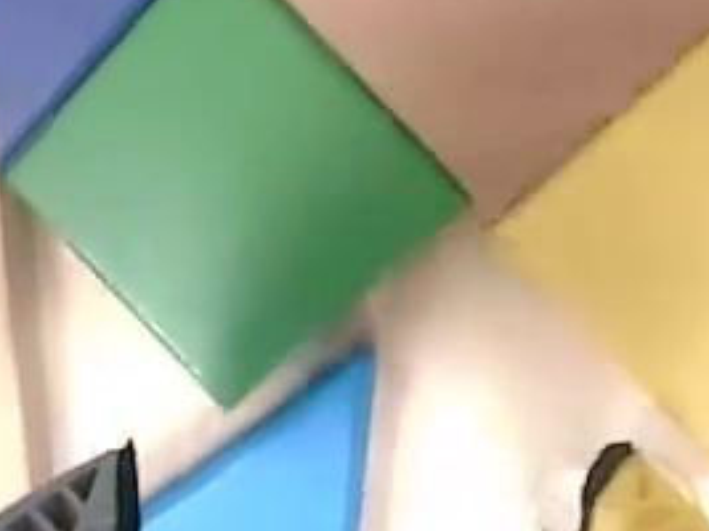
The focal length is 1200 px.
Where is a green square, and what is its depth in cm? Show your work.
Location: (219, 168)
Edges: (110, 54), (352, 308)
Apparent span = √((352 - 110)² + (308 - 54)²) = 351 px
Real span ≈ 3.8 cm
Depth = focal length · real span / apparent span = 1200 · 3.8 / 351 = 13.0 cm
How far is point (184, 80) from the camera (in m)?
0.128
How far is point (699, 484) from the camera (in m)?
0.128
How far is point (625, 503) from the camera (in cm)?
11.6
